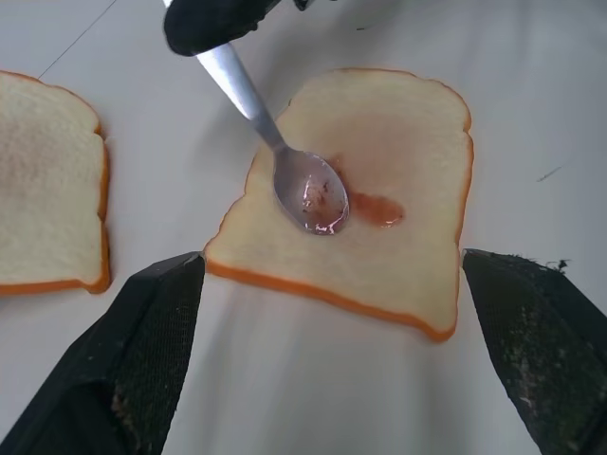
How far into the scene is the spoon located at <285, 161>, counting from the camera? Maybe 18.1 cm.
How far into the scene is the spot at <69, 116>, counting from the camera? Maybe 21.9 cm.
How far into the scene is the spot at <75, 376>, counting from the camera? Maybe 5.6 cm.
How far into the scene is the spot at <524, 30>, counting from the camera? Maybe 22.7 cm.
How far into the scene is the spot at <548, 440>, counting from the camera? Maybe 6.9 cm.
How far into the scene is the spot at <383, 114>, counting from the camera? Maybe 20.1 cm.
